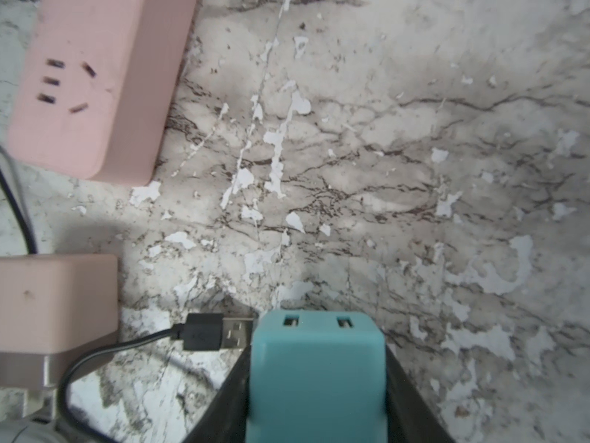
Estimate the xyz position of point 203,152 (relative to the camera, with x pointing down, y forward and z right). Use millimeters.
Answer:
(-30, 116, -42)

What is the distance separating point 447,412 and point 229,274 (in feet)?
0.339

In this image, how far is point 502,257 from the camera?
9.4cm

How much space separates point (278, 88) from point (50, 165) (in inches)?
3.61

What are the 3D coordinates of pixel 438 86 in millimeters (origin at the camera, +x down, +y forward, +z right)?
(-53, 100, 61)

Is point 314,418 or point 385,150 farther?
point 385,150

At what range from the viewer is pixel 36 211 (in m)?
0.130

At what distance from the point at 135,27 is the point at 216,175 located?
0.056m

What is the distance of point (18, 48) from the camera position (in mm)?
135

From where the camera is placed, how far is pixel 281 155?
110 millimetres

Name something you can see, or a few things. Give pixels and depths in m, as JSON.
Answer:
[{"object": "teal two-port charger", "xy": [316, 391], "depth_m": 0.068}, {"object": "pink cube charger", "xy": [46, 318], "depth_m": 0.096}, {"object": "loose USB plug", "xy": [218, 331], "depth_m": 0.101}]

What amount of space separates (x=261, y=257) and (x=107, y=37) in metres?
0.096

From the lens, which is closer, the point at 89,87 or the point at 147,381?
the point at 89,87

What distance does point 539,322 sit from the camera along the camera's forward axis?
0.298ft

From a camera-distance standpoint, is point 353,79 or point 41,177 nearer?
point 353,79

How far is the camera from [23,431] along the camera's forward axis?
0.373ft

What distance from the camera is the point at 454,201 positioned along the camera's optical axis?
0.320 ft

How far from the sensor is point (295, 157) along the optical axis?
0.109m
